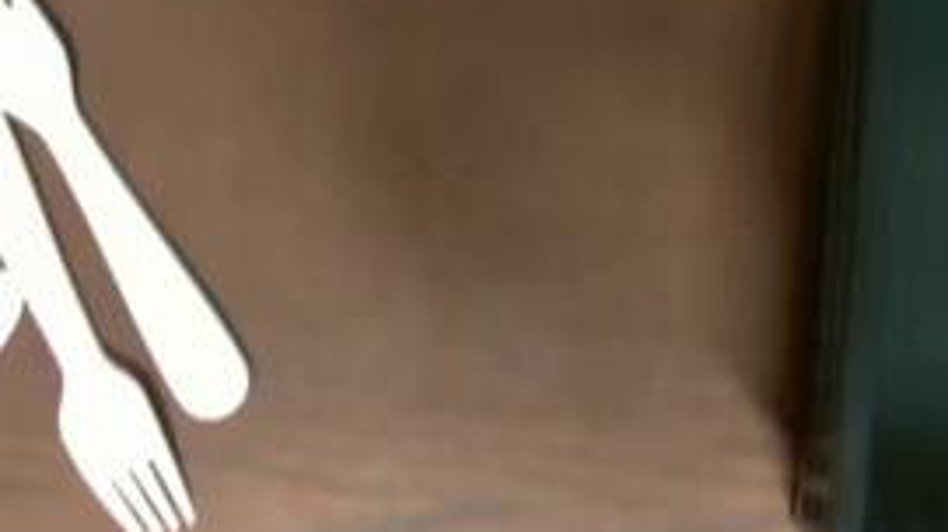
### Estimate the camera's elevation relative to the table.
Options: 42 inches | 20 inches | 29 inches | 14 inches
14 inches

